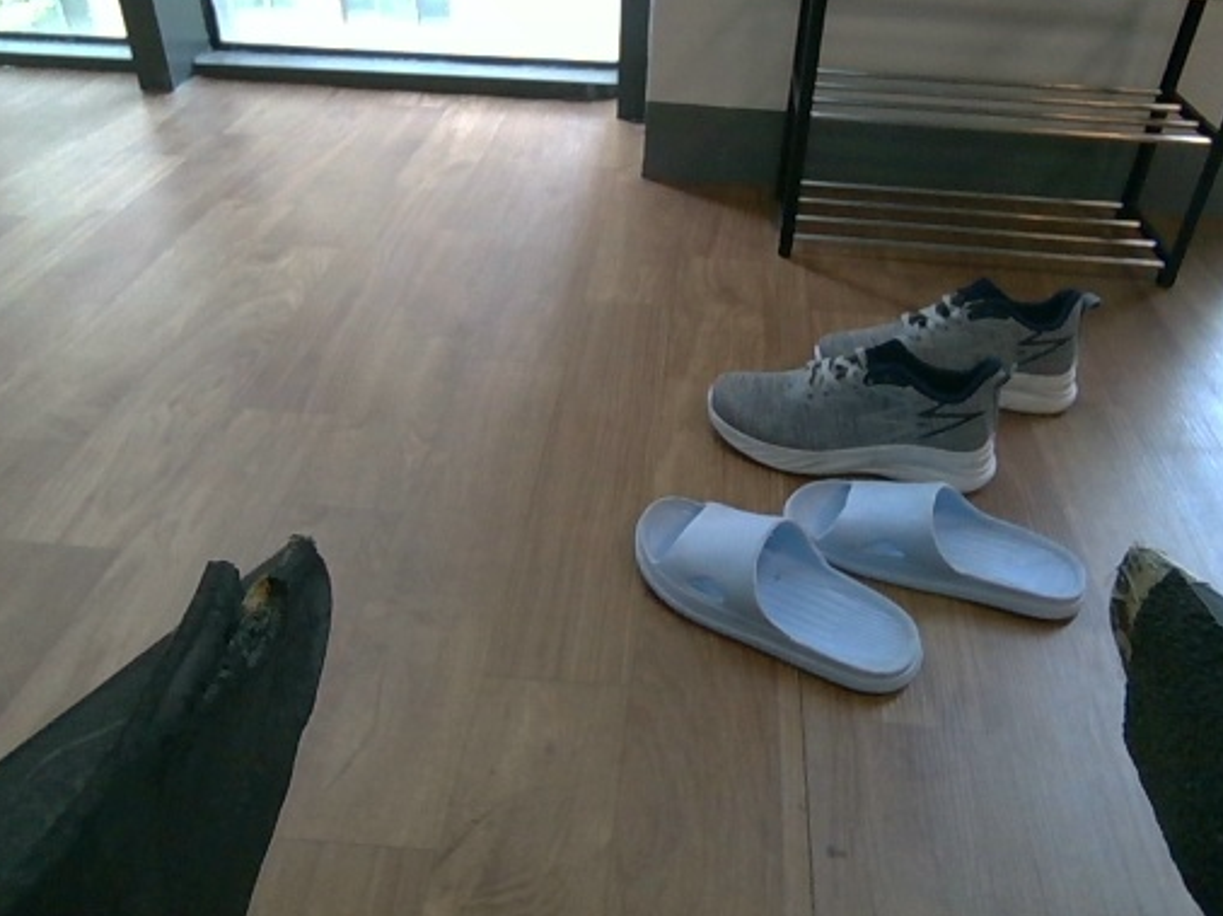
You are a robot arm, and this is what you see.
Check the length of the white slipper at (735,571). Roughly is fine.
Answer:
9in
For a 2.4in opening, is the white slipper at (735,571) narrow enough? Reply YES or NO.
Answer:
NO
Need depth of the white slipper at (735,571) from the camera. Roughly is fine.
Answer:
27in
